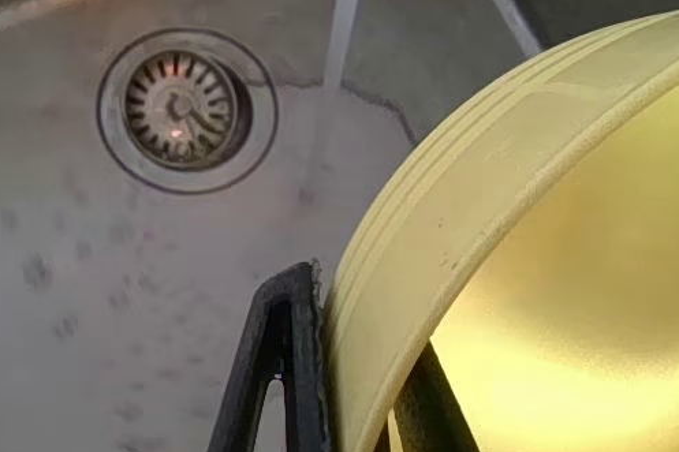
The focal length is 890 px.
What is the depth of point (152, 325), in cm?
54.1
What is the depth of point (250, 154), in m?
0.573
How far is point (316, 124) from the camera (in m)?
0.577
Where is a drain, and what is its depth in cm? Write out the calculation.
Position in the image: (185, 96)
Edge pixels: (99, 111), (276, 111)
Span in pixels = 276 - 99 = 177 px
Physical span: about 11.5 cm
Distance from the camera = focal length * physical span / span in pixels = 890 * 11.5 / 177 = 57.8 cm
